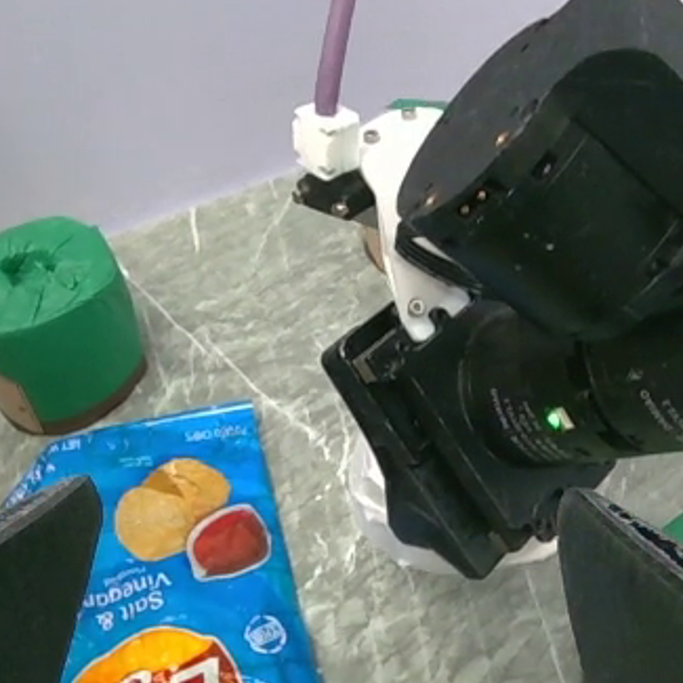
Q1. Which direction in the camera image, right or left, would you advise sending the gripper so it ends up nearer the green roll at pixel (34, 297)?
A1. left

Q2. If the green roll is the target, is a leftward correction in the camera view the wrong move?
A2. no

